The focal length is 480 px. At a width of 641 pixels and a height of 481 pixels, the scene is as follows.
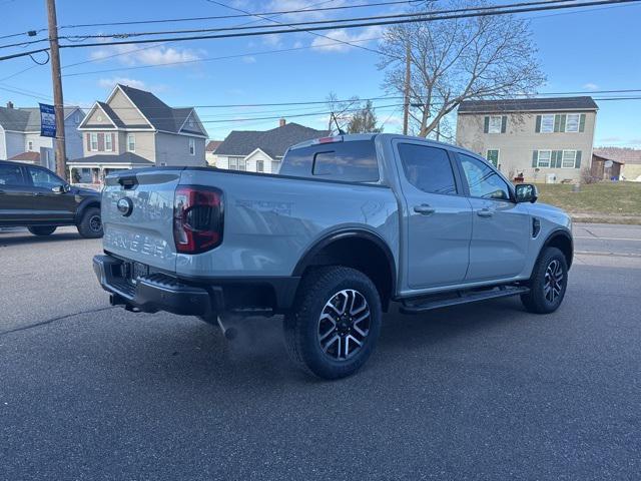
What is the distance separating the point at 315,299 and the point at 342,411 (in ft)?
2.58

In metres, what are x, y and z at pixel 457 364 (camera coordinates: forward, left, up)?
(4.16, -1.17, -1.06)

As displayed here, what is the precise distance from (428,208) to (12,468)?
3406mm

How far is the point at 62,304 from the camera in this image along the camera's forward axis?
5.67m

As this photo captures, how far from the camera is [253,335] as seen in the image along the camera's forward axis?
3.59 metres

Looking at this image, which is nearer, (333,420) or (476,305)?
(333,420)

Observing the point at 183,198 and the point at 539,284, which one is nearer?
the point at 183,198

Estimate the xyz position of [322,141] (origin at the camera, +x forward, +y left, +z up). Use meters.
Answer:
(4.84, -0.02, 0.99)

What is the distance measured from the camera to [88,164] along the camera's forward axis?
1578 inches

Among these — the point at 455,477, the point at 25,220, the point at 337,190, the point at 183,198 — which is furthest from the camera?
the point at 25,220

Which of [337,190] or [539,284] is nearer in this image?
[337,190]

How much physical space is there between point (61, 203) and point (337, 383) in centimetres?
967

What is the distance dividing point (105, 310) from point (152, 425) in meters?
2.84

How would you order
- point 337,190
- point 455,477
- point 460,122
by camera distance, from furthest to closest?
1. point 460,122
2. point 337,190
3. point 455,477

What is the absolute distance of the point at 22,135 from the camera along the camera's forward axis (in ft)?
164

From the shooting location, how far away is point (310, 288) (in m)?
3.54

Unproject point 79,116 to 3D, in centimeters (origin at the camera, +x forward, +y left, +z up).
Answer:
(5225, 2599, 1335)

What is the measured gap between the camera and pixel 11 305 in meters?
5.59

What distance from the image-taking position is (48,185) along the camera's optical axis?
1084cm

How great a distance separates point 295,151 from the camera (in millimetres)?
5141

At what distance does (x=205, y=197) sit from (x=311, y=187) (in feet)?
2.64

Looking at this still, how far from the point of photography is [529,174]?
37.9 metres

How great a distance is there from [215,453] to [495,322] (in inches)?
149
